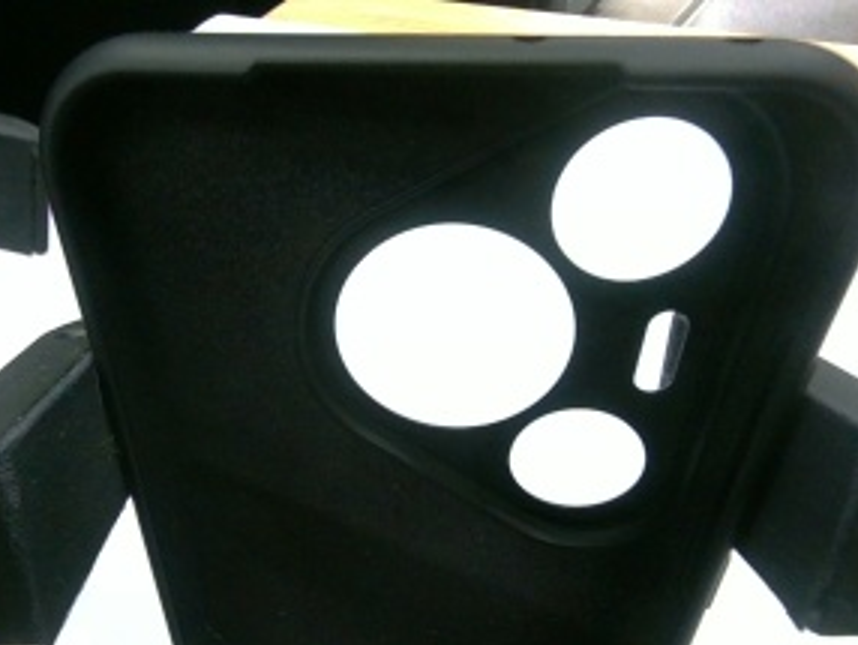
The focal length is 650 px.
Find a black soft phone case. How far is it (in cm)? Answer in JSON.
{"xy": [388, 592], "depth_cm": 9.3}
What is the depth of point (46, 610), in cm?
7.5
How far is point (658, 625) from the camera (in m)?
0.09
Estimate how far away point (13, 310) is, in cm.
33.9
